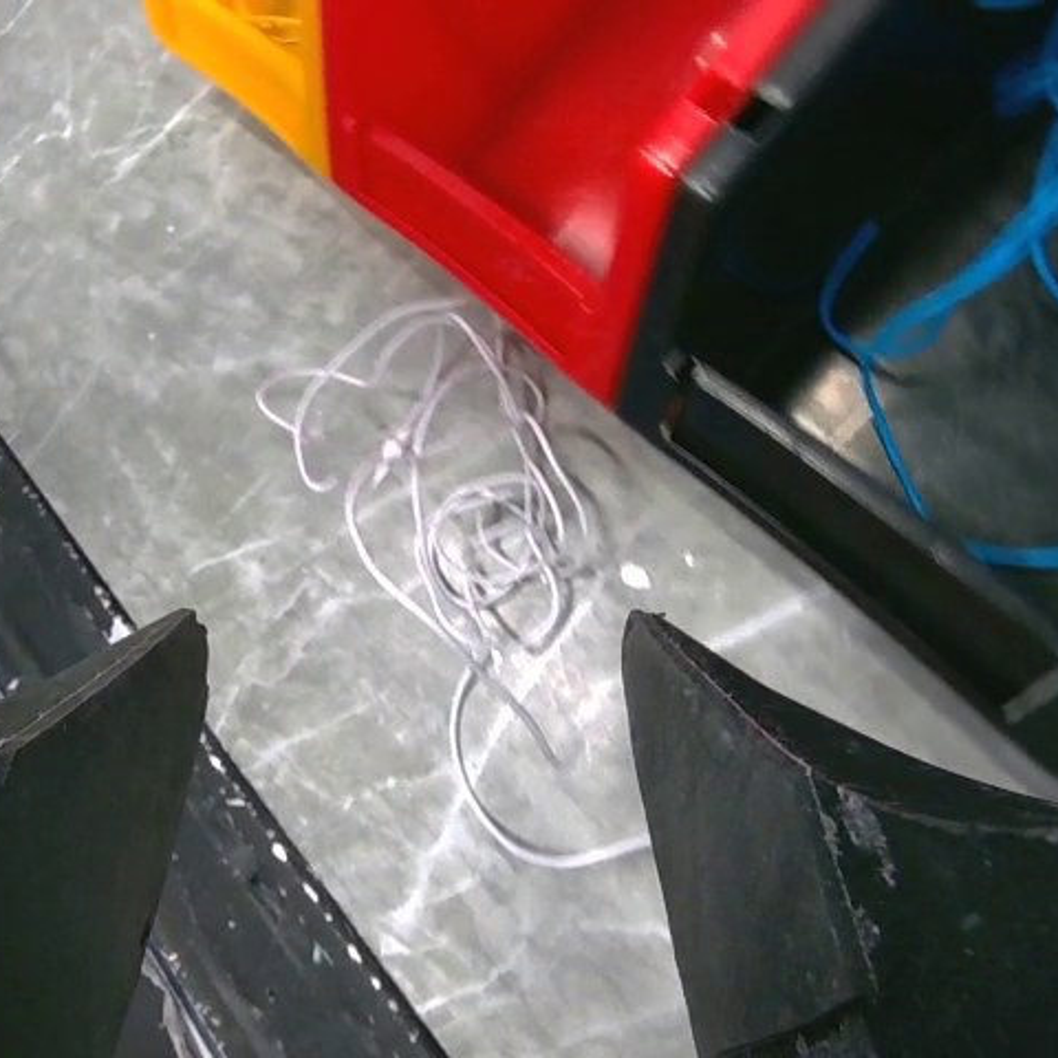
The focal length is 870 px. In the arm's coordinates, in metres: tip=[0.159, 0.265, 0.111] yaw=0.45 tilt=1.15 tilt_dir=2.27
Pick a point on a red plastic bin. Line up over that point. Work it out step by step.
Red plastic bin: at (523, 133)
Spot straight below the gripper: (608, 660)
Offset right in the image ≈ -0.018 m
Offset up in the image ≈ 0.163 m
Image right, in the arm's axes = (cos(yaw), sin(yaw)) = (cos(0.45), sin(0.45)) = (0.900, 0.435)
Image up, in the arm's axes = (-sin(yaw), cos(yaw)) = (-0.435, 0.900)
Move = offset right × image right + offset up × image up = -0.018 × (0.900, 0.435) + 0.163 × (-0.435, 0.900) = (-0.087, 0.139) m
New position = tip + move = (0.159, 0.265) + (-0.087, 0.139) = (0.072, 0.404) m
Length of the move = √((-0.087)² + 0.139²) = 0.164 m
Lined up already (within 0.02 m)? 0.164 ≥ 0.02, so no
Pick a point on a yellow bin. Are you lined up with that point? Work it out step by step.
Yellow bin: at (258, 49)
Spot straight below the gripper: (608, 660)
Offset right in the image ≈ -0.086 m
Offset up in the image ≈ 0.187 m
Image right, in the arm's axes = (cos(yaw), sin(yaw)) = (cos(0.45), sin(0.45)) = (0.900, 0.435)
Image up, in the arm's axes = (-sin(yaw), cos(yaw)) = (-0.435, 0.900)
Move = offset right × image right + offset up × image up = -0.086 × (0.900, 0.435) + 0.187 × (-0.435, 0.900) = (-0.159, 0.131) m
New position = tip + move = (0.159, 0.265) + (-0.159, 0.131) = (0.000, 0.396) m
Length of the move = √((-0.159)² + 0.131²) = 0.206 m
Lined up (within 0.02 m)? 0.206 ≥ 0.02, so no
